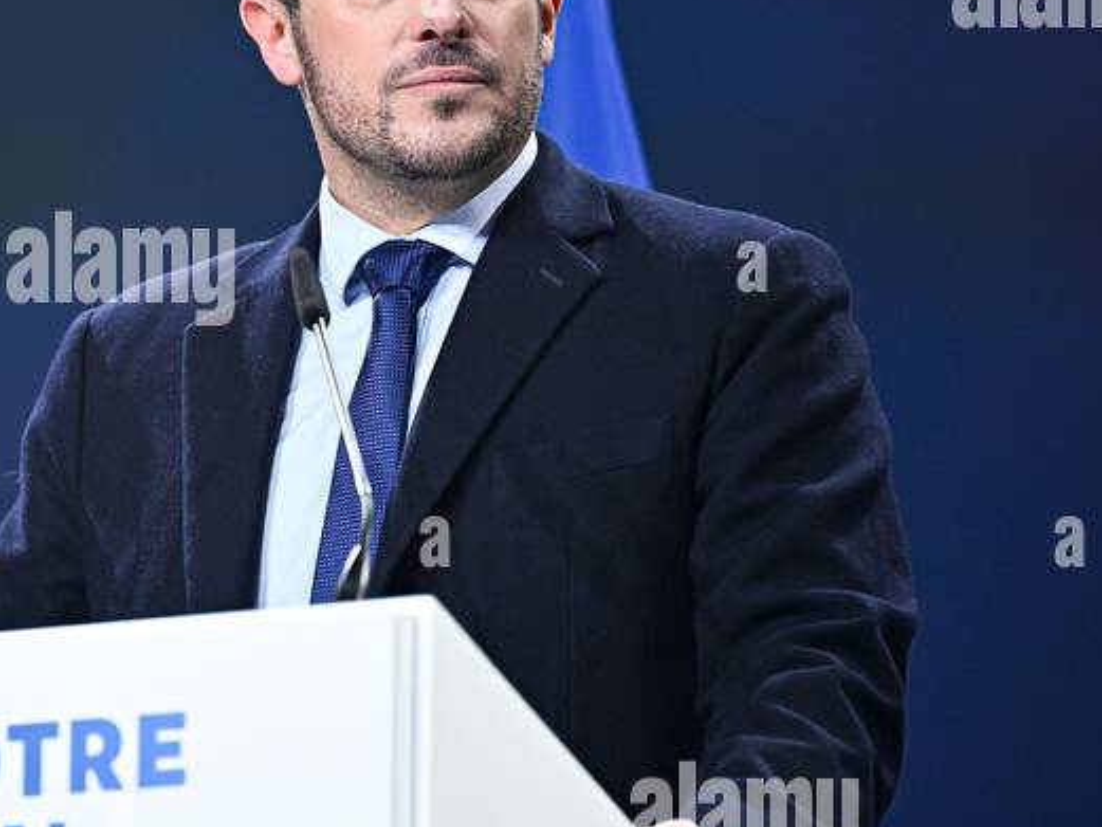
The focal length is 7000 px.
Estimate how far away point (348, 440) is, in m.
5.230
